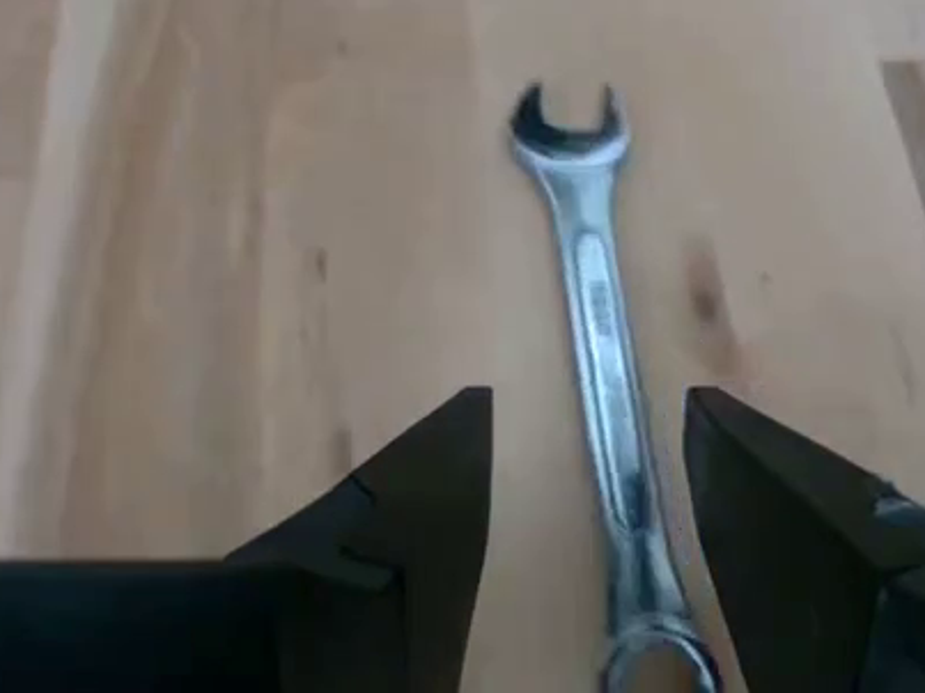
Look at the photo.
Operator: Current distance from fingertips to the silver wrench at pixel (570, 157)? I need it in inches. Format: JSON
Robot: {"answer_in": 2.4}
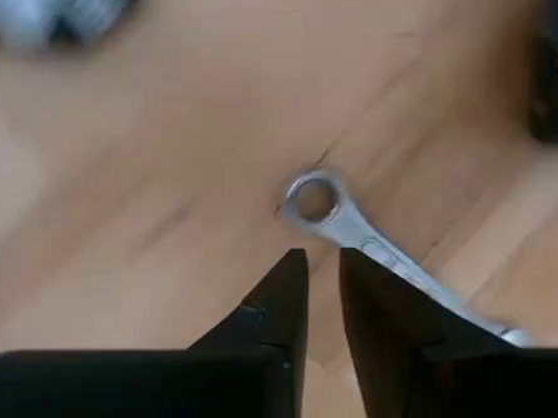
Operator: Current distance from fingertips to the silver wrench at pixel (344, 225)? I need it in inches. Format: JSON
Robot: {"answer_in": 0.8}
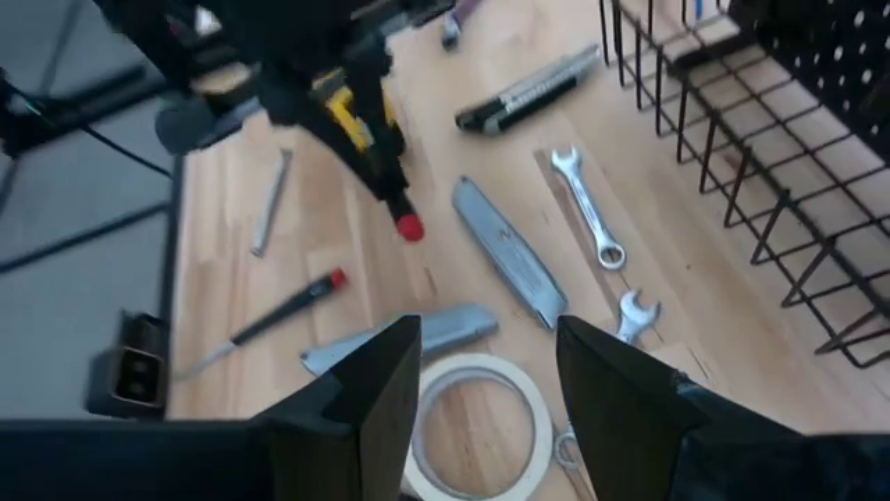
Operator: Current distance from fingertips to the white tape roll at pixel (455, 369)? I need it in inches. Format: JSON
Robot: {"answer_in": 8.3}
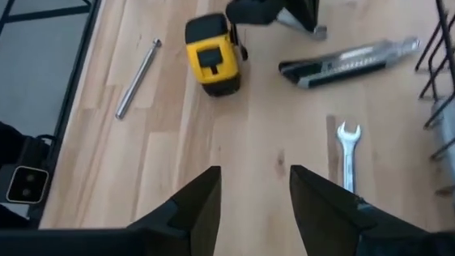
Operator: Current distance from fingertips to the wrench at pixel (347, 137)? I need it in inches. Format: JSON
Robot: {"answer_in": 8.0}
